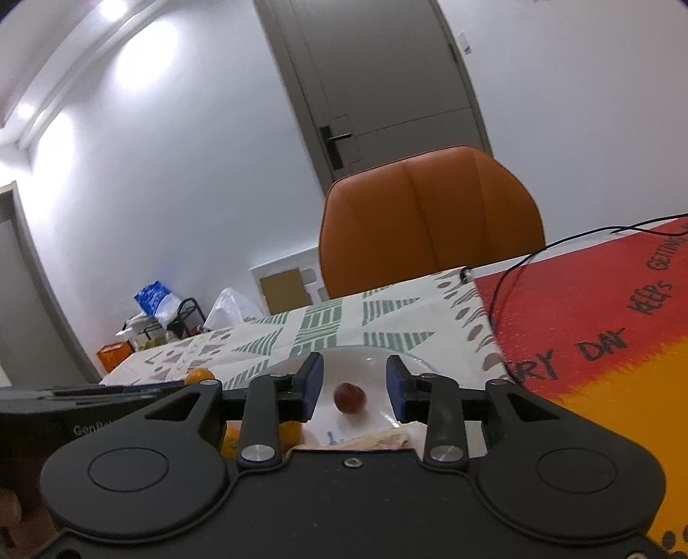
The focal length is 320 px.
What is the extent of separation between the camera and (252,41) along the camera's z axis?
129.7 cm

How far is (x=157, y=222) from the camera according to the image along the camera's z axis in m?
1.724

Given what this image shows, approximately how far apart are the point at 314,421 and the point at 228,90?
5.777 feet

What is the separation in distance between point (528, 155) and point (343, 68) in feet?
3.219

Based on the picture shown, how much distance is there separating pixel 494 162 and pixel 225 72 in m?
1.530

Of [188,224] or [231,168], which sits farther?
[188,224]

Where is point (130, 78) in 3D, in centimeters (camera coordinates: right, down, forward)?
(-143.3, -131.6, 135.8)

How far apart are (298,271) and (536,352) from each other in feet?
5.140

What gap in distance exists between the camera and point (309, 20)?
1.245m

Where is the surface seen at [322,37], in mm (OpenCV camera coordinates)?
(-159, -1263, 1285)

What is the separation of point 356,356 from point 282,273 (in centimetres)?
152.5

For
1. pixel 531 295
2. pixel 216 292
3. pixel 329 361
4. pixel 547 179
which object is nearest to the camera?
pixel 329 361

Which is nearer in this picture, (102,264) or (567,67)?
(567,67)

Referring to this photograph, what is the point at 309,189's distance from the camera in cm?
160.1

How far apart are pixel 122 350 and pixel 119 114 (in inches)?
67.71

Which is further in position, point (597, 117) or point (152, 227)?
point (152, 227)

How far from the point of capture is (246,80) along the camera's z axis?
138.6 cm

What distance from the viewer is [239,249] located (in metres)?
1.753

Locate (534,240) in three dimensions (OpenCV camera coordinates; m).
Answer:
(0.378, -0.091, 0.592)

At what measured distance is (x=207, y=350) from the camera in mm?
458

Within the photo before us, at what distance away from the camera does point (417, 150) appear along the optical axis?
4.862 ft

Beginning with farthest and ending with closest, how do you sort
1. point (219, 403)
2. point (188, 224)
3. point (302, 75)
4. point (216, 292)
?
point (216, 292) → point (188, 224) → point (302, 75) → point (219, 403)

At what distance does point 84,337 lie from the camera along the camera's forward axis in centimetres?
204.7
